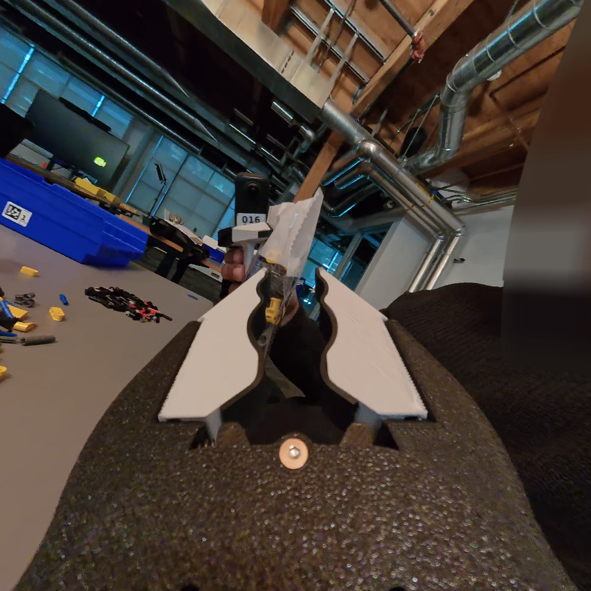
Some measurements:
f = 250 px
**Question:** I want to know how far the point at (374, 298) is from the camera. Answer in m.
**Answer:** ~3.350 m

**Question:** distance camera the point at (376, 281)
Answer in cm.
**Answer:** ~333.1 cm

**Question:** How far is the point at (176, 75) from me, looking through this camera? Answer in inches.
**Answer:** ~159.4 in

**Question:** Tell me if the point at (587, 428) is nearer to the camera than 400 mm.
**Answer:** yes

